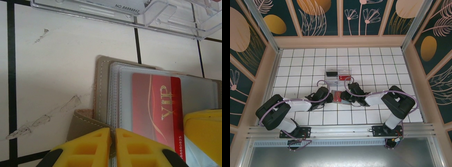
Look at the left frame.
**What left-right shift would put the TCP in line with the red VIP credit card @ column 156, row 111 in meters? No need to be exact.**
right: 0.04

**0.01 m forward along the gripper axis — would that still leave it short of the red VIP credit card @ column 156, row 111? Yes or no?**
yes

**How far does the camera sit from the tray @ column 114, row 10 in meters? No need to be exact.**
0.12

